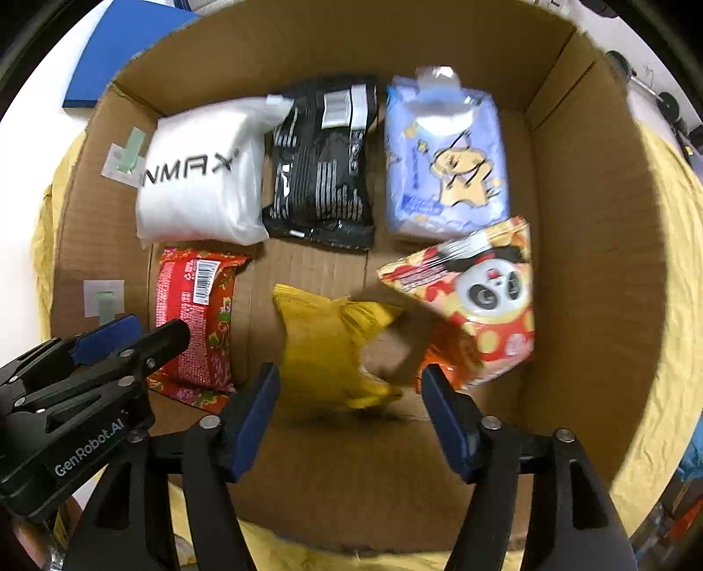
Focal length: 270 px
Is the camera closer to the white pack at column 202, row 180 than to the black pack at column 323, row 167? Yes.
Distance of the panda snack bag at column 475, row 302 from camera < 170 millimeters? Yes.
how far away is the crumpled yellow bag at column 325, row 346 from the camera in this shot 14 centimeters or so.
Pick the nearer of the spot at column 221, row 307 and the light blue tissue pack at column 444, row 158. The light blue tissue pack at column 444, row 158.
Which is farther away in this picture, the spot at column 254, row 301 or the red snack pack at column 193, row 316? The spot at column 254, row 301 is farther.
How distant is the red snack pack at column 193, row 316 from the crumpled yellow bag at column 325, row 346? 9 centimeters or so.
